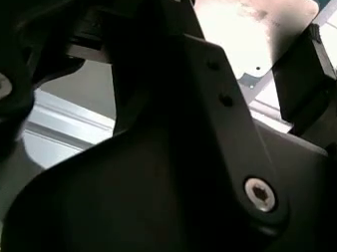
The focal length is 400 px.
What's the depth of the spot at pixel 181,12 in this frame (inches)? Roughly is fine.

4 inches

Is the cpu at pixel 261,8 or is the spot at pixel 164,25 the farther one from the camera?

the cpu at pixel 261,8

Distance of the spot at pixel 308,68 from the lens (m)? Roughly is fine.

0.14 metres

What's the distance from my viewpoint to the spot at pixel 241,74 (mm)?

156 millimetres

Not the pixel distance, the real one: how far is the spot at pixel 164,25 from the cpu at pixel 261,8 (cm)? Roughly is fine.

5 centimetres

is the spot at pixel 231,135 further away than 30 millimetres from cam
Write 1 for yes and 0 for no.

1

